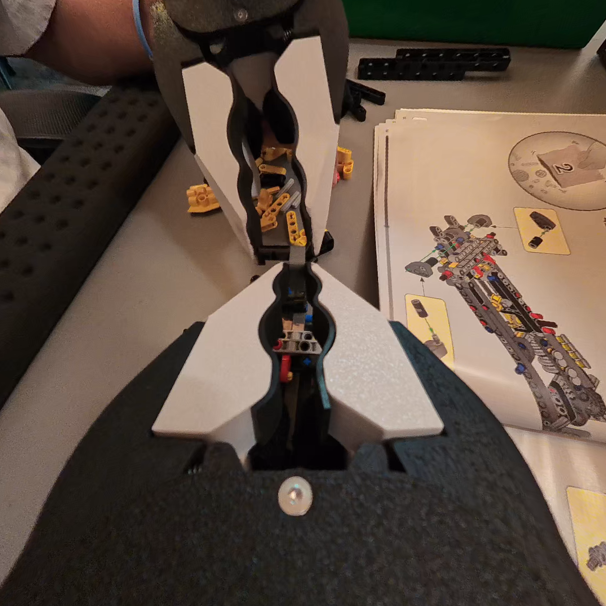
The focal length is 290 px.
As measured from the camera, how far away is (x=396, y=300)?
0.17 m

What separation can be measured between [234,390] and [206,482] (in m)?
0.02

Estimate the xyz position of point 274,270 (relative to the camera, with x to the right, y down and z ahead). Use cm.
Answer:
(-1.2, -1.4, 12.4)

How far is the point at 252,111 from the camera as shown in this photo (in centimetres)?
18.0

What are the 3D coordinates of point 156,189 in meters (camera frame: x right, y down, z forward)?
(-0.133, -0.104, 0.261)

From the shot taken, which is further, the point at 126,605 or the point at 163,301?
the point at 163,301

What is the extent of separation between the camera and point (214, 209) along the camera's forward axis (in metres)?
0.25

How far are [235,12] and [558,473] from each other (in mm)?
274

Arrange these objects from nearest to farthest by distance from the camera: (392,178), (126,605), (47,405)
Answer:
(126,605) < (47,405) < (392,178)

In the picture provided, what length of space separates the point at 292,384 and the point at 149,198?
211 mm

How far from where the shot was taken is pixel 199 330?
9.2cm

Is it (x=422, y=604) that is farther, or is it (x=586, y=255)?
(x=586, y=255)

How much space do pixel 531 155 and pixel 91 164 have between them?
372mm

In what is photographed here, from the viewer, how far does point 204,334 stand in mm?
90

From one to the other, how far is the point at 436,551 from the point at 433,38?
436 mm

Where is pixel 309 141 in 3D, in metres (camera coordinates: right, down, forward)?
(0.003, -0.081, 0.142)

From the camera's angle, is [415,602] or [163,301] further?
[163,301]

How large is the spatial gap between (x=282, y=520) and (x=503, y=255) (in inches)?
8.45

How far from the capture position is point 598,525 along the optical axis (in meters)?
0.14

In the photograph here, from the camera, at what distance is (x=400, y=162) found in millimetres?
244

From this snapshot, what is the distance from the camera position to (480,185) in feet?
0.75

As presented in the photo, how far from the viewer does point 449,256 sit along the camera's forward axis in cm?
19.6

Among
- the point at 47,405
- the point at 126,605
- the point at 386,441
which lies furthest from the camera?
the point at 47,405
